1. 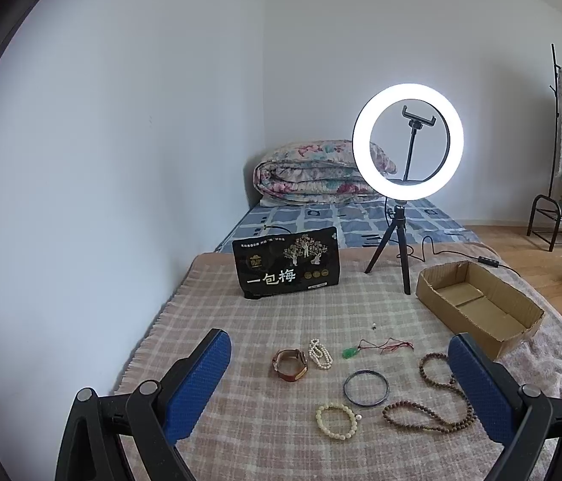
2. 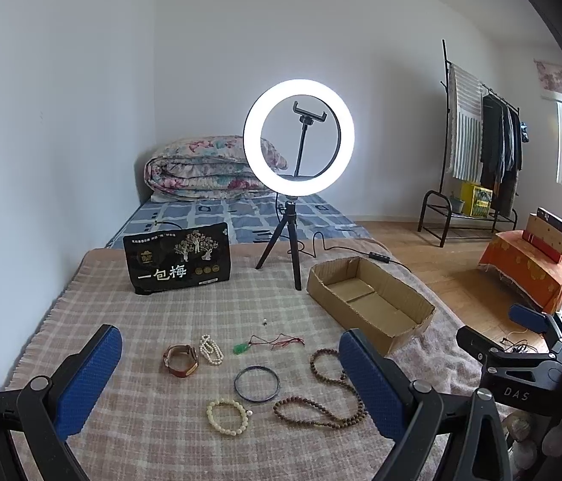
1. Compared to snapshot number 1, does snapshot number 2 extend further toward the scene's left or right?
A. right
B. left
A
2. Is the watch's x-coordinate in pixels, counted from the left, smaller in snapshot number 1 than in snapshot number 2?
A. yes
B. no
B
